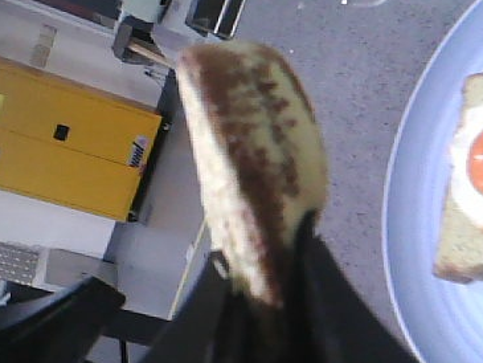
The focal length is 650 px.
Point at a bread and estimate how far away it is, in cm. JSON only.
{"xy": [260, 158], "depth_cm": 10.4}
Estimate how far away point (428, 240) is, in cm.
38.1
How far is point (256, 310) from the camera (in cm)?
9.4
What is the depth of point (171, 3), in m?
1.899
